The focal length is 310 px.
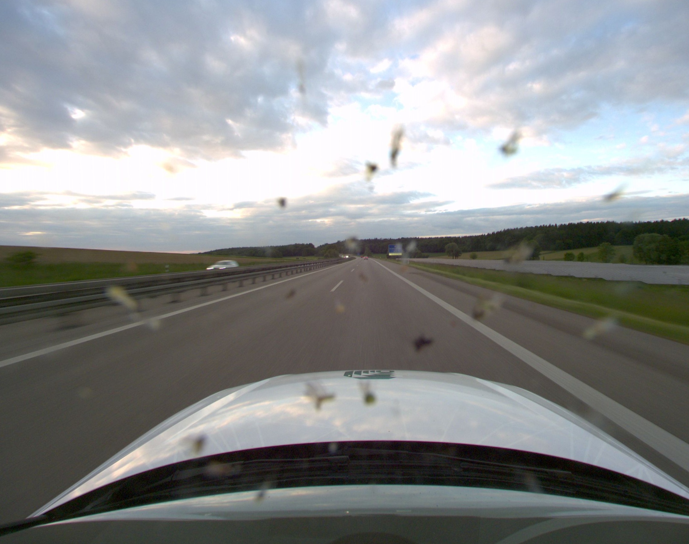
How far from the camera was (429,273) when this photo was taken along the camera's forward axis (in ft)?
78.4

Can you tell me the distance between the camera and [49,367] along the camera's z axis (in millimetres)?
4757

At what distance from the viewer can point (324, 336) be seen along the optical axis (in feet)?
20.0

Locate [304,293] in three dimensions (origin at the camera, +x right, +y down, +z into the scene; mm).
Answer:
(-1629, 867, 13281)

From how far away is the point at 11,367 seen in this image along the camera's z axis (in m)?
4.84

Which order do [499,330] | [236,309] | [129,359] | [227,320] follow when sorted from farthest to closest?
[236,309]
[227,320]
[499,330]
[129,359]

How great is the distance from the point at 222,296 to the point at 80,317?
14.7ft

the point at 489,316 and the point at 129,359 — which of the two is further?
the point at 489,316

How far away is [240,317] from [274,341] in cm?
262

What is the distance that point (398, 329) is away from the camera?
6309 mm

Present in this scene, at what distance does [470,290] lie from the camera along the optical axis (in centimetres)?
1235

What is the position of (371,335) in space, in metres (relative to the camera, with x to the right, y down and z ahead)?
(0.55, 1.21, 6.08)

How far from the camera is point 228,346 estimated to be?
5.53 m

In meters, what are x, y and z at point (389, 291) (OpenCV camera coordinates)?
(1.92, 0.80, 12.77)

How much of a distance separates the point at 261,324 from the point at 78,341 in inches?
128

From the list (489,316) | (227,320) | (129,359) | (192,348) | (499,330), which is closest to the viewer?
(129,359)

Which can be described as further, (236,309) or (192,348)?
(236,309)

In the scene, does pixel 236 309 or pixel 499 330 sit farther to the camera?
pixel 236 309

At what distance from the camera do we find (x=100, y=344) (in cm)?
600

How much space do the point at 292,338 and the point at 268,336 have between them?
1.63 feet

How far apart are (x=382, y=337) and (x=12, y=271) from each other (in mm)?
35051

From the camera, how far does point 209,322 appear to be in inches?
303

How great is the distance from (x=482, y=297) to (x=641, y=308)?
4.12m
